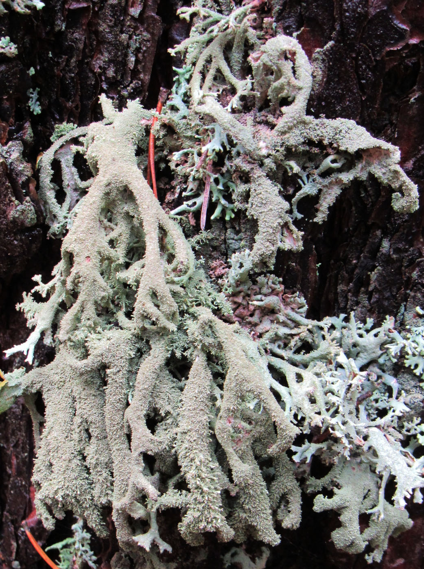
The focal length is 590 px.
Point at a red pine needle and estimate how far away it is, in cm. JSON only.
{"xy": [151, 152], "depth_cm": 11.1}
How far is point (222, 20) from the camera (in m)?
0.105
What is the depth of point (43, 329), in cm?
10.4
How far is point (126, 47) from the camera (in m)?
0.115
